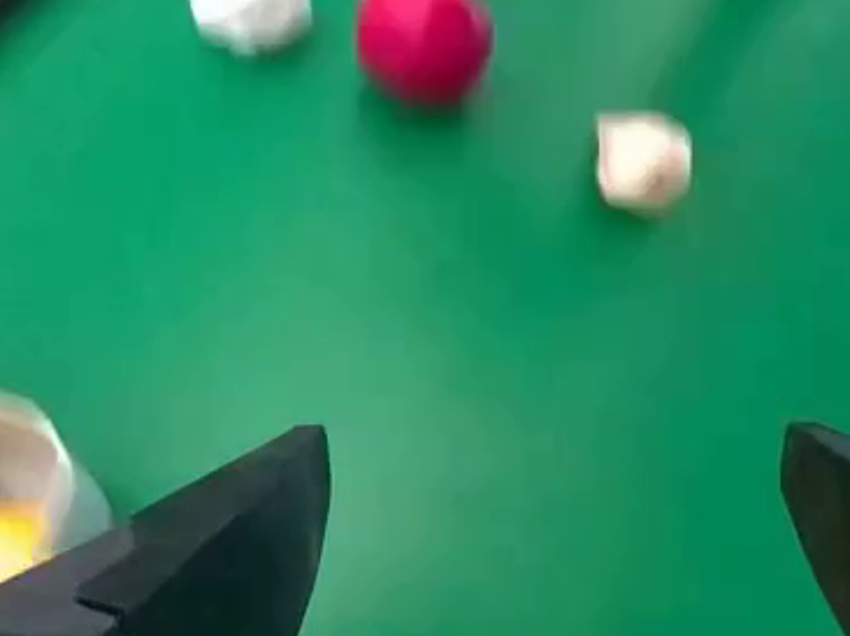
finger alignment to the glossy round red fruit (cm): 4 to the left, then 7 up
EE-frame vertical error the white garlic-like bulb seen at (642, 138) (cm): 2 up
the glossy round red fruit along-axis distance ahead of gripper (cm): 28
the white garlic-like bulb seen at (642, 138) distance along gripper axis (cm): 29
